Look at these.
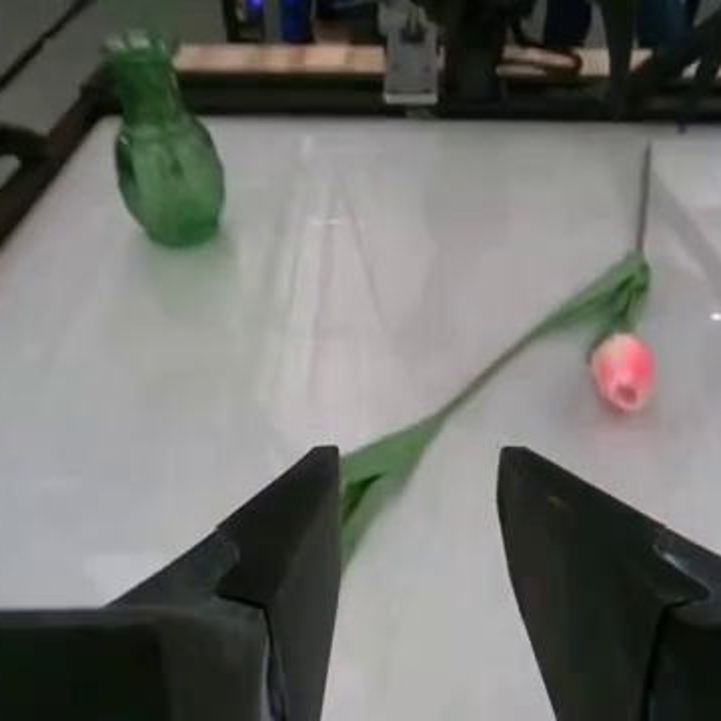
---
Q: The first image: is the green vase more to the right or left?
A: left
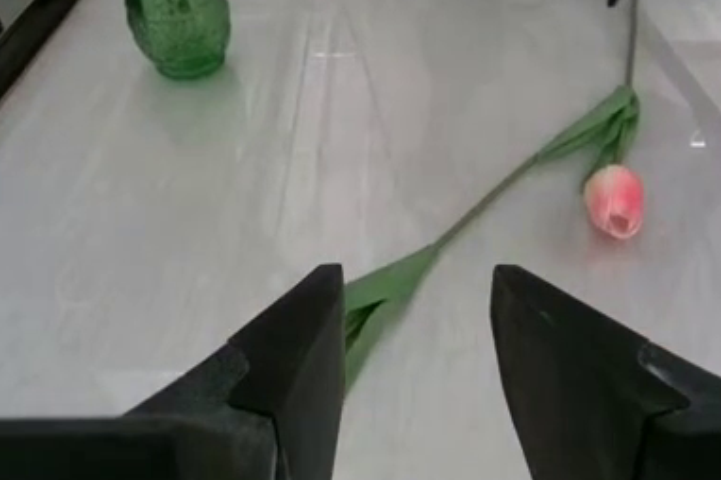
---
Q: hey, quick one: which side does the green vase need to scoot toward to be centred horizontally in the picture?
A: right
